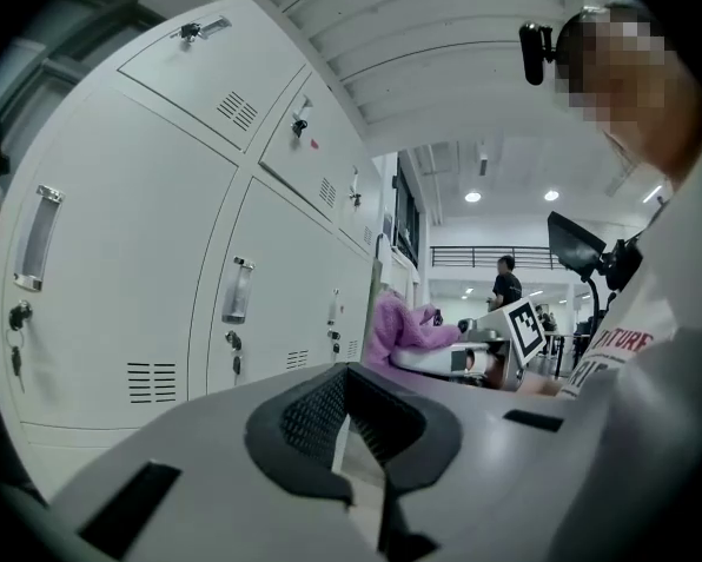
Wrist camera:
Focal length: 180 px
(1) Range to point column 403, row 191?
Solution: I'd say 4.135 m.
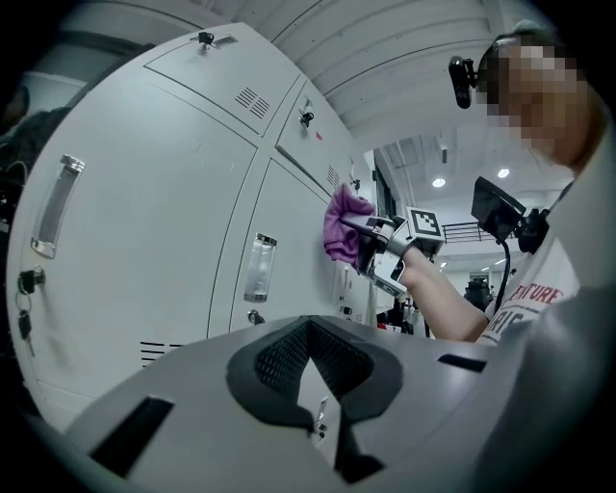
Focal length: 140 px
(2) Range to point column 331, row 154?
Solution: I'd say 0.429 m.
